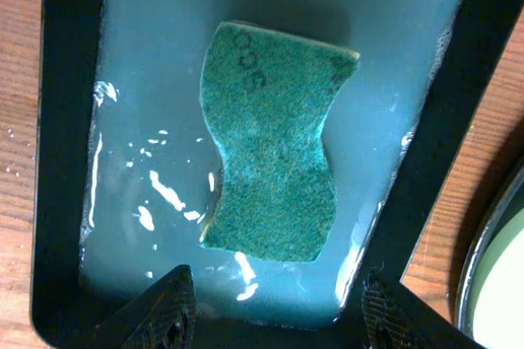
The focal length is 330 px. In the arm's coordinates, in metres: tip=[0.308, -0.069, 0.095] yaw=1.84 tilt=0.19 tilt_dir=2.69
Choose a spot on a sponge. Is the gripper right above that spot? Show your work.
Sponge: at (272, 151)
Spot straight below the gripper: (257, 179)
Error right in the picture ~ 0.008 m
Error up in the picture ~ 0.015 m
Picture right, in the arm's axes = (cos(yaw), sin(yaw)) = (cos(1.84), sin(1.84)) = (-0.266, 0.964)
Picture up, in the arm's axes = (-sin(yaw), cos(yaw)) = (-0.964, -0.266)
Move = error right * picture right + error up * picture up = 0.008 * (-0.266, 0.964) + 0.015 * (-0.964, -0.266) = (-0.017, 0.004) m
New position = tip + move = (0.308, -0.069) + (-0.017, 0.004) = (0.291, -0.065) m
Distance to move = sqrt((-0.017)**2 + 0.004**2) = 0.017 m
Lined up (within 0.02 m)? 0.017 < 0.02, so yes
